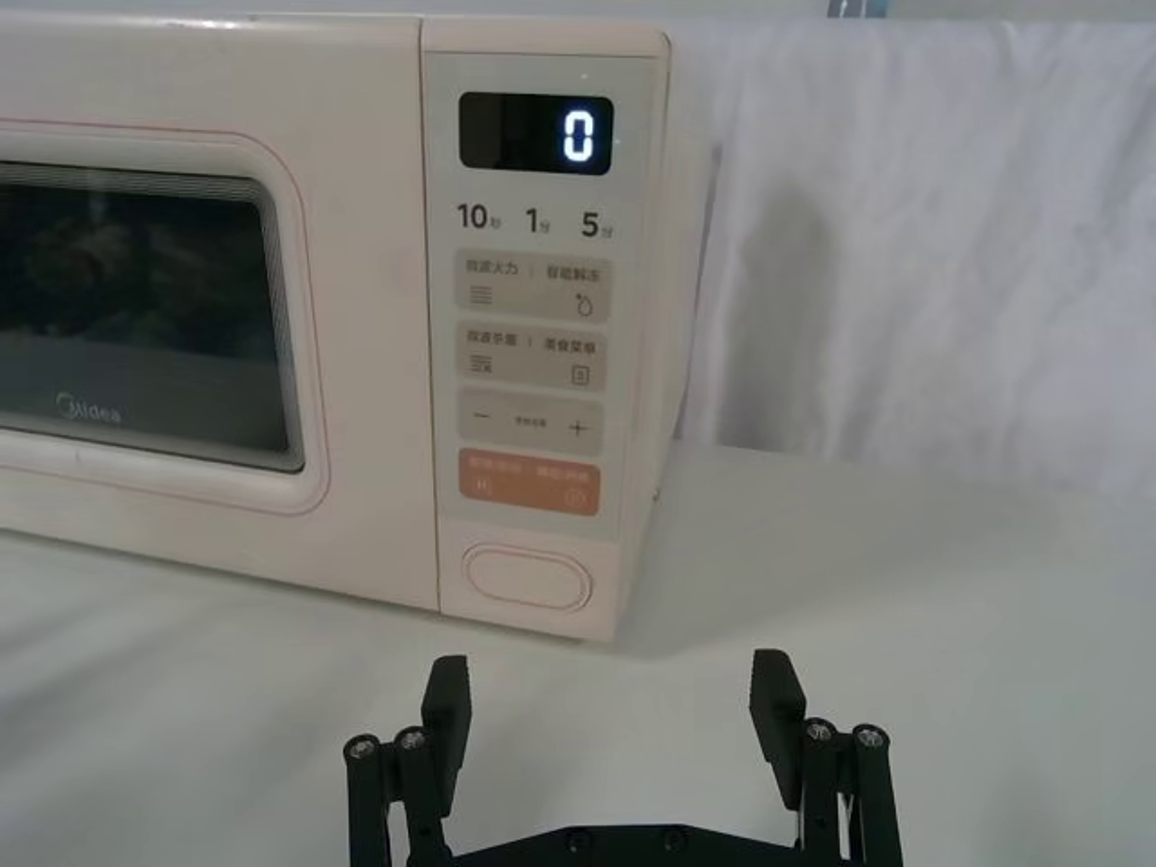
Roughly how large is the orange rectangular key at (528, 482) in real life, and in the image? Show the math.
Actual span ≈ 5.8 cm
Opposite edges: (459, 473), (598, 491)
Span in the image = sqrt((598 - 459)^2 + (491 - 473)^2) = 140 px
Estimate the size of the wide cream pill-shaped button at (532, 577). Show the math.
Actual span ≈ 5.6 cm
Opposite edges: (463, 568), (590, 586)
Span in the image = sqrt((590 - 463)^2 + (586 - 568)^2) = 128 px
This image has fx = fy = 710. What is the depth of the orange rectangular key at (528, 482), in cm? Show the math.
Depth = focal length * actual span / span in the image = 710 * 5.8 / 140 = 29.4 cm
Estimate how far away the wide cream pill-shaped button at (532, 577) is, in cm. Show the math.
Depth = focal length * actual span / span in the image = 710 * 5.6 / 128 = 31.1 cm
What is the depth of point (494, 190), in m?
0.245
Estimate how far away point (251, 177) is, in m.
0.264
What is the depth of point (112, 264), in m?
0.296
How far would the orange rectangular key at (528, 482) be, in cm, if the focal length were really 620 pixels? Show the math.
Depth = focal length * actual span / span in the image = 620 * 5.8 / 140 = 25.7 cm
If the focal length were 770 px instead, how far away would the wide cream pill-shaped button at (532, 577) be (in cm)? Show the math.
Depth = focal length * actual span / span in the image = 770 * 5.6 / 128 = 33.7 cm
